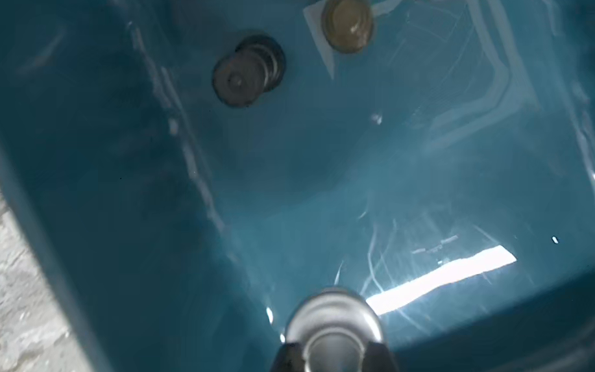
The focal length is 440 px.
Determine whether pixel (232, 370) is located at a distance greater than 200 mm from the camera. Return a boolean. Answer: False
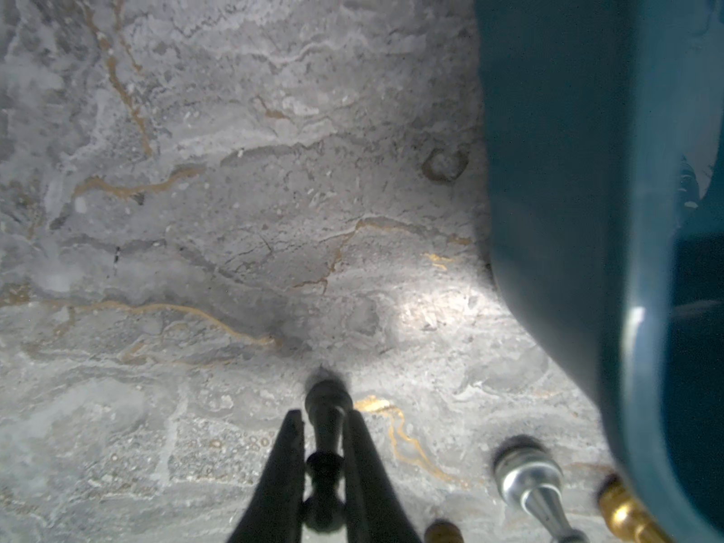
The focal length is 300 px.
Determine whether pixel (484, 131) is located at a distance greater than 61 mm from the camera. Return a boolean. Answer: True
